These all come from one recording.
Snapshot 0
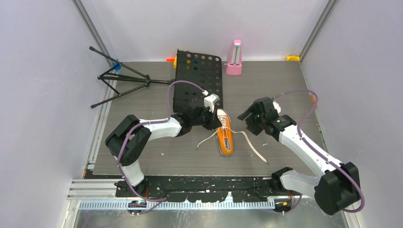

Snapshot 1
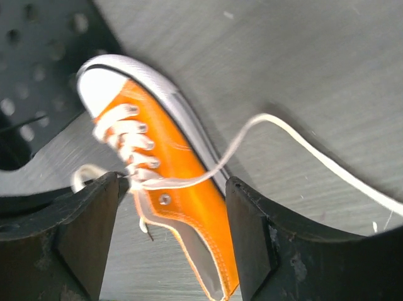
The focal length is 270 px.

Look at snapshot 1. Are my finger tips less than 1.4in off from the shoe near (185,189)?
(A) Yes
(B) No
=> B
